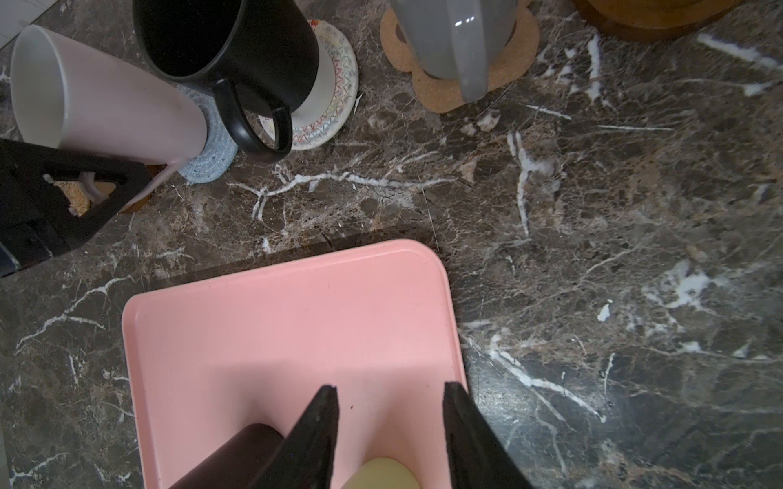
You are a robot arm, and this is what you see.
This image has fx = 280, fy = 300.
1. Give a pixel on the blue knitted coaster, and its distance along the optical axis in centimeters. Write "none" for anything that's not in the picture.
column 209, row 163, 28.0 cm
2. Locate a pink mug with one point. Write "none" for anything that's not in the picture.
column 110, row 97
